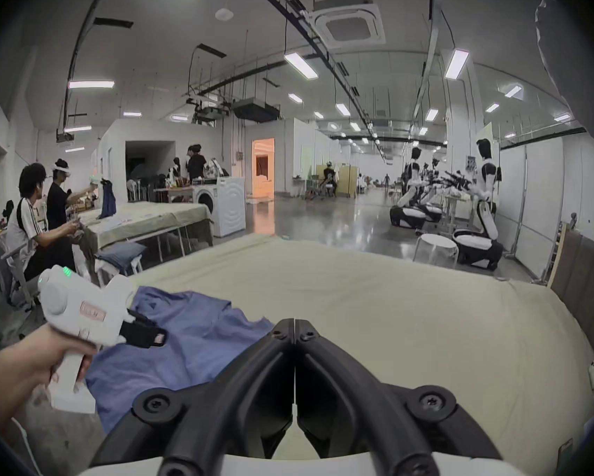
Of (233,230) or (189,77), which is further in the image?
(189,77)

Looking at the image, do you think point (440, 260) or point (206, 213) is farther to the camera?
point (206, 213)

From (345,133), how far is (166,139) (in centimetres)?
707.5

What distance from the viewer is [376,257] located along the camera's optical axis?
964 millimetres

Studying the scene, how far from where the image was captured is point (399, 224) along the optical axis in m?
3.47

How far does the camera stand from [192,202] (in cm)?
283.1

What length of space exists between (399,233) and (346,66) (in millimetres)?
6359

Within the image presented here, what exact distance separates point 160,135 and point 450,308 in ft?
25.46

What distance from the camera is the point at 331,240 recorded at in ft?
9.14

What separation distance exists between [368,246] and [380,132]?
24.231ft

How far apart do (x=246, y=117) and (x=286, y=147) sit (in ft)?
6.25

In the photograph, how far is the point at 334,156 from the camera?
7947 mm

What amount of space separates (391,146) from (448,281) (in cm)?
800.1

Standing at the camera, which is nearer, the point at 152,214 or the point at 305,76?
the point at 152,214

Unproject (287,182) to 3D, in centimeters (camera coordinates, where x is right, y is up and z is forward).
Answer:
(-36.1, 210.7, 737.9)

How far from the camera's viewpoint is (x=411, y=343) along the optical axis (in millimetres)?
405

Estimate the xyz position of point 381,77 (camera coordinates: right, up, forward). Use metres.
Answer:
(3.173, 5.930, 5.355)

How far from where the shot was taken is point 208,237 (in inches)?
79.81

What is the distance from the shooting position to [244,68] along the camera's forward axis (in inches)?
198.97

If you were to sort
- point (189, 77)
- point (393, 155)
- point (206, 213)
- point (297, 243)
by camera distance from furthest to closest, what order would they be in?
point (393, 155)
point (189, 77)
point (206, 213)
point (297, 243)

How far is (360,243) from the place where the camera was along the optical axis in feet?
8.76

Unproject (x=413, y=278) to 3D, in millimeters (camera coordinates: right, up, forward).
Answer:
(497, -169, 744)

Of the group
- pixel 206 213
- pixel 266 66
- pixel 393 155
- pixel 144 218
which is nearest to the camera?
pixel 144 218
